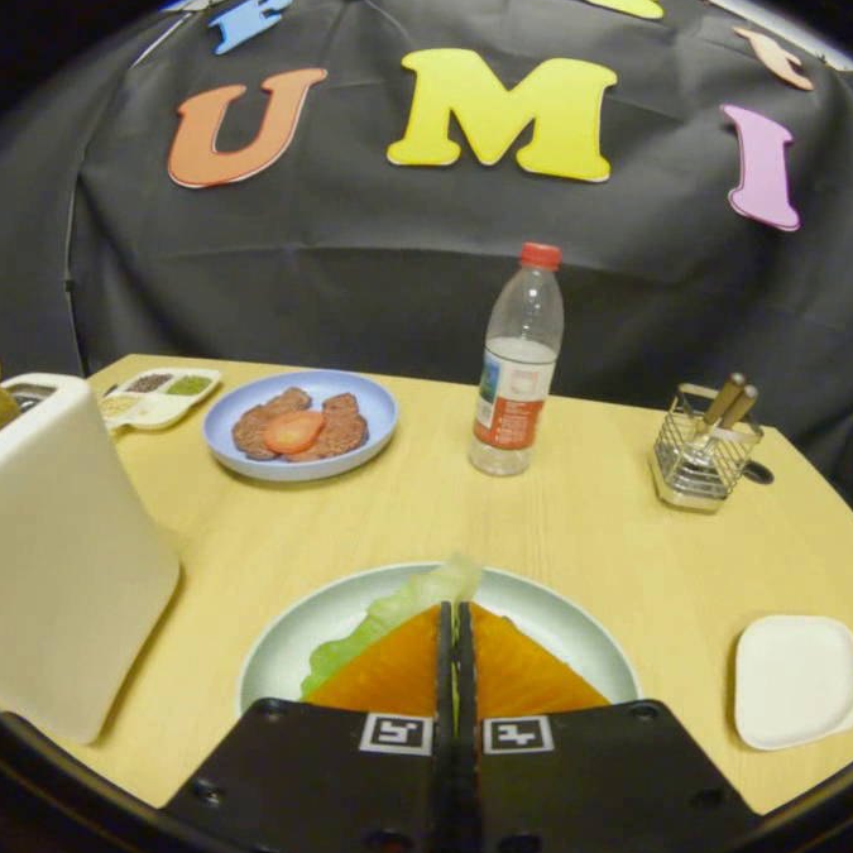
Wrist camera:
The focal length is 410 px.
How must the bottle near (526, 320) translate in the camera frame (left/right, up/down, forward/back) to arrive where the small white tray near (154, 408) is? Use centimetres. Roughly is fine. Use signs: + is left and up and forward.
[+43, -7, +7]

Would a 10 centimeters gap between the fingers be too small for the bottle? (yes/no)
No.

